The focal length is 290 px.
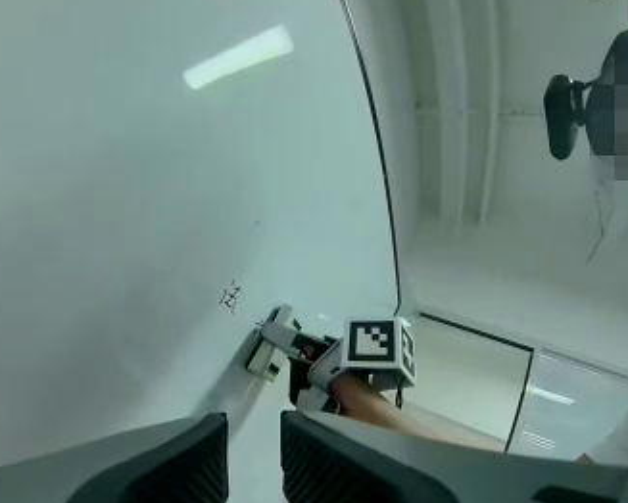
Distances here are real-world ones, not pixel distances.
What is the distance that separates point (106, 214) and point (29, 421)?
0.198m

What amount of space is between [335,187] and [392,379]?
12.97 inches

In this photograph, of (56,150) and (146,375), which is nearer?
(56,150)

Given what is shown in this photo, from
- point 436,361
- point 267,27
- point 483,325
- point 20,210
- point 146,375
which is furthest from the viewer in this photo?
point 436,361

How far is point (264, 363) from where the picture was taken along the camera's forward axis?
384 millimetres

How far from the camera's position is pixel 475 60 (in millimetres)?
1774

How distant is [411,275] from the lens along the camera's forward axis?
100.52 inches

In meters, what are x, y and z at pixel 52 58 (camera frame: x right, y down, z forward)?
(-0.179, -0.150, 0.138)

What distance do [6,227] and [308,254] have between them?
0.402 meters

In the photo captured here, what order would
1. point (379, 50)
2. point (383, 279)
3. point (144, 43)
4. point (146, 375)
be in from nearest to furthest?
1. point (144, 43)
2. point (146, 375)
3. point (383, 279)
4. point (379, 50)

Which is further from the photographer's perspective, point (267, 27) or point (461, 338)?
point (461, 338)

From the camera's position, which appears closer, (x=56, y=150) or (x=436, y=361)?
(x=56, y=150)

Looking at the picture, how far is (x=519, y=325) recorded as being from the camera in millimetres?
2076

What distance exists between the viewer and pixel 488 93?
1907 mm

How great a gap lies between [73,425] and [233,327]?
8.55 inches

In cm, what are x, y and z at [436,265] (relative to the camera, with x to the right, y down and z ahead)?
(109.2, 11.6, 256.0)

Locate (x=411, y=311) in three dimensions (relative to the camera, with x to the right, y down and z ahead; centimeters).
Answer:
(78.6, 46.8, 228.2)

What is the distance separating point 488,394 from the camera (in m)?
2.596

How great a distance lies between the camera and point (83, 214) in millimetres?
182

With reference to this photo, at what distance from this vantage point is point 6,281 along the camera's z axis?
13.5 cm

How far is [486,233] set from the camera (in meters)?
2.630

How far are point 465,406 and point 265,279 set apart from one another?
3085mm

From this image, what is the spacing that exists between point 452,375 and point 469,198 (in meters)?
1.740
